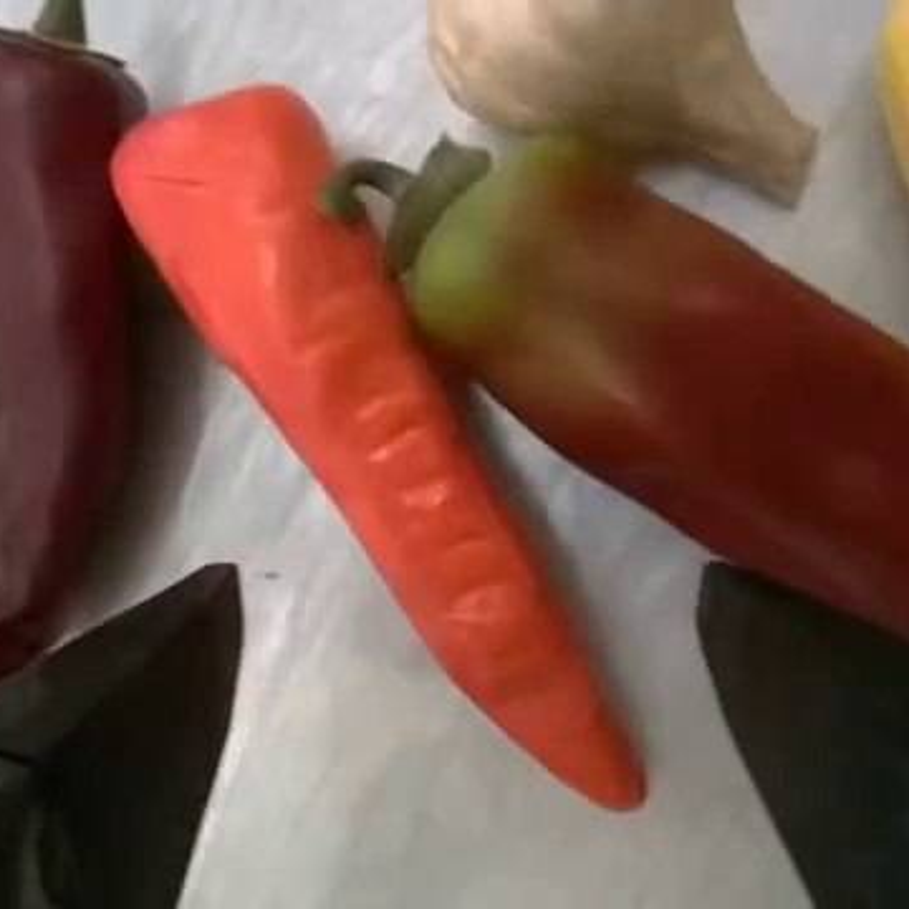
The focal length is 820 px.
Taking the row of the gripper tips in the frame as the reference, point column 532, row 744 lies below it.
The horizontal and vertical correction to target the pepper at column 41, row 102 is 7.2 centimetres left and 6.6 centimetres up.
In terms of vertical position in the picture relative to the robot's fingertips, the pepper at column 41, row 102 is further up.
